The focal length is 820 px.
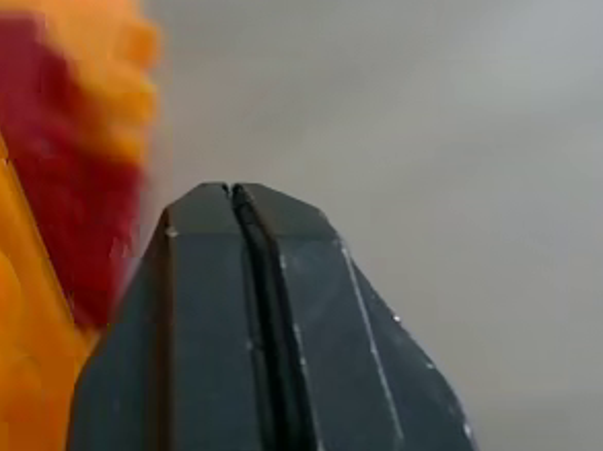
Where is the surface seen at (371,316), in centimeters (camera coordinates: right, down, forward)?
(0.6, 0.8, 7.2)

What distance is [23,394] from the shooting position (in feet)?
0.317

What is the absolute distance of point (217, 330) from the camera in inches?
2.63

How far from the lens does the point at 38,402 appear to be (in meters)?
0.097

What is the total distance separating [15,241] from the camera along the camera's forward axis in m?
0.103

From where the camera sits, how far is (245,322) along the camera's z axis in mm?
68

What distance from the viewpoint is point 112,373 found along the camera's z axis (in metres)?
0.067

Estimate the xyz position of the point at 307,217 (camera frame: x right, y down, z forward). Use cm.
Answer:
(0.0, -0.1, 8.8)

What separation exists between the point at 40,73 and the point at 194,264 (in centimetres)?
6.3

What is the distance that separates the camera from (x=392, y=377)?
6.8 centimetres

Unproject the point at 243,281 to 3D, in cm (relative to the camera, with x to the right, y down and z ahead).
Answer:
(-0.5, 0.5, 7.3)

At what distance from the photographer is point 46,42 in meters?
0.127

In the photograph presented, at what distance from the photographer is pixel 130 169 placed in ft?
0.459
